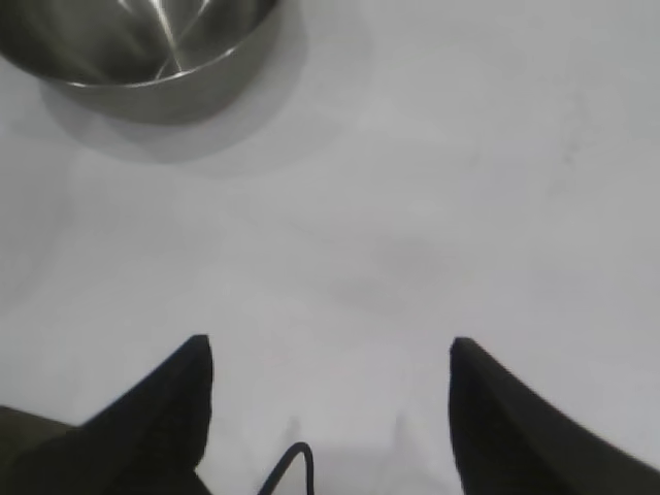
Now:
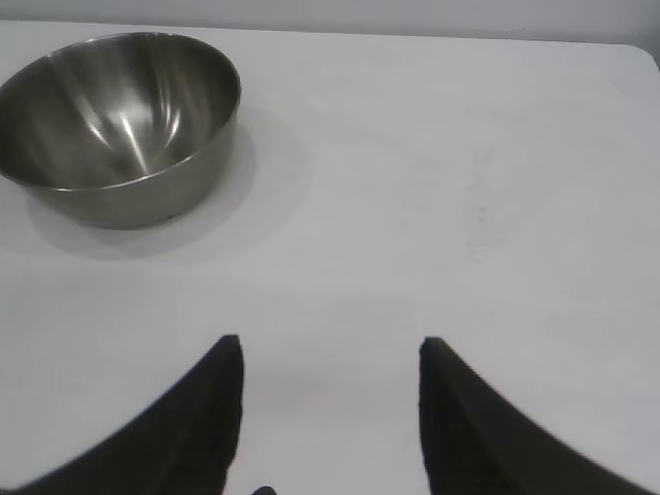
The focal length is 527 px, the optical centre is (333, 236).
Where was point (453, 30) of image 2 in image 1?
out of view
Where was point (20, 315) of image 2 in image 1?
[37, 219]
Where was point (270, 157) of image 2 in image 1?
[323, 40]
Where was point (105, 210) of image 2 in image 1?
[128, 108]
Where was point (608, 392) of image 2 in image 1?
out of view
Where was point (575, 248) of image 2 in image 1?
out of view
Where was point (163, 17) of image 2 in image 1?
out of view
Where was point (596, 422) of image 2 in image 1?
out of view
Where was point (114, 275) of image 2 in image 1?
[141, 182]
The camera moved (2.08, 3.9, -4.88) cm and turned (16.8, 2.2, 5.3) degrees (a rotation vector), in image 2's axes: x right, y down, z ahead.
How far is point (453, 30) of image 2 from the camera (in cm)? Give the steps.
Same point in image 1: out of view, so can't triangulate
Depth by eye ≈ 54.2 cm
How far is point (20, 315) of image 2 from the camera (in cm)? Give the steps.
Same point in image 1: (37, 219)
Lens distortion: small
Without the rotation = (37, 219) rotated by (-16.8, -2.2, -5.3) degrees = (3, 409)
Shift in y = 409 - 315 = 94 px
Pixels from centre = 409 - 236 = 173 px
Depth = (focal length * move down - pixels from centre * move ahead) / shift = (527 * 3.9 - 173 * (-4.88)) / 94 = (2055.3 - (-844.24)) / 94 = 2899.54 / 94 = 30.8 cm
